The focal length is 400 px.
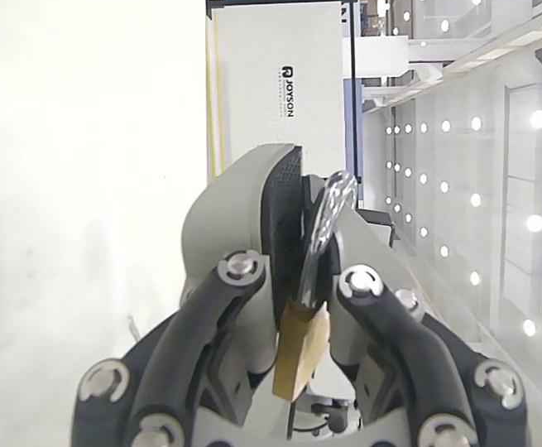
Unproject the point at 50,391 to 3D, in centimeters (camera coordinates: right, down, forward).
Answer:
(-15.0, 11.4, 28.8)

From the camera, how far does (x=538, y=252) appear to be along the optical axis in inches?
192.86

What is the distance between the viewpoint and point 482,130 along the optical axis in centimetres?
571.8

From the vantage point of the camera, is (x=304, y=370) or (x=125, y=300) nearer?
(x=304, y=370)

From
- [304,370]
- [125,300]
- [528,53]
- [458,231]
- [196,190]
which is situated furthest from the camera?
[458,231]

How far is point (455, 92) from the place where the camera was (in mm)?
6253

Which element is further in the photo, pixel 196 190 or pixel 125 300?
pixel 196 190

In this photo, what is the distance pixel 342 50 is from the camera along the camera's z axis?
2.764m

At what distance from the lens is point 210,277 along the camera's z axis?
9.5 centimetres

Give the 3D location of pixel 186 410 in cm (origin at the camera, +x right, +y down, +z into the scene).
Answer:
(-1.4, 3.2, 7.1)

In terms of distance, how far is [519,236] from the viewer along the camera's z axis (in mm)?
5196

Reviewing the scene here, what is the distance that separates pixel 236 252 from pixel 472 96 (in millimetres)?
6881

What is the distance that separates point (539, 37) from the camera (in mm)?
4346

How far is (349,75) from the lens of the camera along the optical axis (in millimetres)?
2797

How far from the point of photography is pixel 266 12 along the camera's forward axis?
2751 millimetres

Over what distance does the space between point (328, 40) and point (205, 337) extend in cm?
301.3

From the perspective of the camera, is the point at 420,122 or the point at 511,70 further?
the point at 420,122

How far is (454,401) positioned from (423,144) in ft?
25.768

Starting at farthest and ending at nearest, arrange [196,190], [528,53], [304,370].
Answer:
[528,53]
[196,190]
[304,370]

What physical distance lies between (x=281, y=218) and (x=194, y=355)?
0.145ft

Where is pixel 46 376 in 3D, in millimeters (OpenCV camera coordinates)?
(-150, 102, 283)

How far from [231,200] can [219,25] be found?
3.108m

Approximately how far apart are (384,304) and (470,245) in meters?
6.976
